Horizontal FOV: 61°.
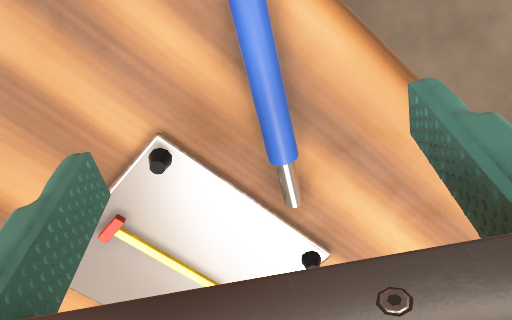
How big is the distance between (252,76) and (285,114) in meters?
0.025

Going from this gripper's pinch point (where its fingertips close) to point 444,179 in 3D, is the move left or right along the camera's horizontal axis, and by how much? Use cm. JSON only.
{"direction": "right", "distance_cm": 5.7}

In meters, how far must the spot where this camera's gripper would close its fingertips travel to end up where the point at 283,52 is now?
0.069

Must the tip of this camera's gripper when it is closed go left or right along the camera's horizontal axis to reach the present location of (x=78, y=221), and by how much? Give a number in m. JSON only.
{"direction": "left", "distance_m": 0.054}

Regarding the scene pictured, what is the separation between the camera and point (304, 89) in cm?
21.3

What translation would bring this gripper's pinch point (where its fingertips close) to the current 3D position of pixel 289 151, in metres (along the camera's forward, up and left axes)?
(0.061, -0.002, -0.019)

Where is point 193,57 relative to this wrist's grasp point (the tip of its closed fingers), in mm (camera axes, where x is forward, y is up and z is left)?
(51, 42, 27)

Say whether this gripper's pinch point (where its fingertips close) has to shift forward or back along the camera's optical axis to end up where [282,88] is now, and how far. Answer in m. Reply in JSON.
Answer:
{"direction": "forward", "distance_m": 0.047}

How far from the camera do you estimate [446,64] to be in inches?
42.89

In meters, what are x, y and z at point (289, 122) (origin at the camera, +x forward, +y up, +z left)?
(0.208, 0.018, -0.016)

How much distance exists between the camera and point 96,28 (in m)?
0.196

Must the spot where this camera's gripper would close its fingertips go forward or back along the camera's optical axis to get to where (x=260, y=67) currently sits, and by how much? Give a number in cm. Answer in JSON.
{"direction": "forward", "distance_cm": 3.7}

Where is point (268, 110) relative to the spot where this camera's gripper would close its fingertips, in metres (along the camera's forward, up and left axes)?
(0.049, 0.017, -0.008)

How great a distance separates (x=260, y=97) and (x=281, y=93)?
0.033ft

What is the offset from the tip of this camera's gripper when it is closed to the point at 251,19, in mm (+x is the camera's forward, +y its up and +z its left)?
(27, 52, -1)

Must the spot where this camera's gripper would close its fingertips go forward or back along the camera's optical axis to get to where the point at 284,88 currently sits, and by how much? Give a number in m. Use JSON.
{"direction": "forward", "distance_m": 0.050}

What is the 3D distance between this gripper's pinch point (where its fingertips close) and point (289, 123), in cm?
6.0

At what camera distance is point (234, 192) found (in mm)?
237

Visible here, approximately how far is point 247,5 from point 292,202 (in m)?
0.105

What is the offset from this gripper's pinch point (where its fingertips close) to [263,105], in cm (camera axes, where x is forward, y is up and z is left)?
(4.8, 1.9, -0.6)
